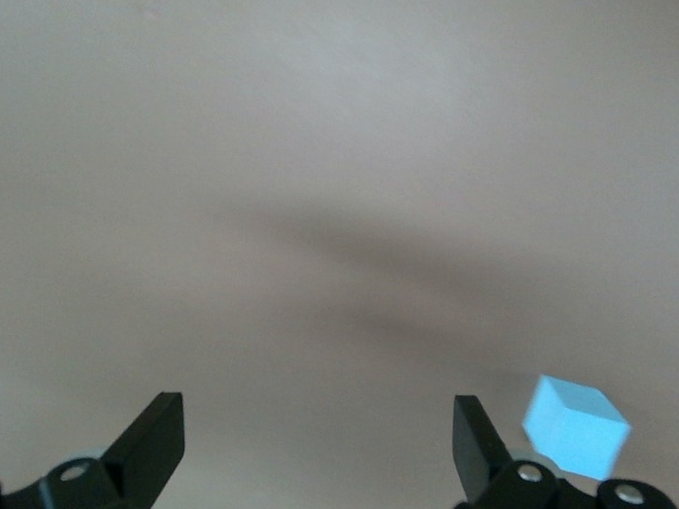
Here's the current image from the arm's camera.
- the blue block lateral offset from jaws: 21.8 centimeters to the right
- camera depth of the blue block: 41.8 centimeters
